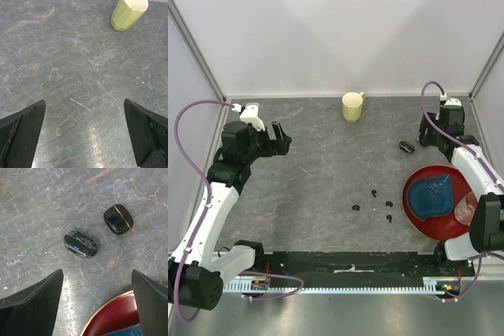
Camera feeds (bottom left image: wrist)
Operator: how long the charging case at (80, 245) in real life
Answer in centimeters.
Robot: Around 7 cm.
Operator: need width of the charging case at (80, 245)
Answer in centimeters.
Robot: Around 4 cm.
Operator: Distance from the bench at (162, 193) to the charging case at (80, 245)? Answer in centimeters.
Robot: Around 18 cm.
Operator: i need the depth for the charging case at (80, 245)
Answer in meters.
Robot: Around 0.27 m.
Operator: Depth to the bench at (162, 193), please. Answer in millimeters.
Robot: Around 282 mm.
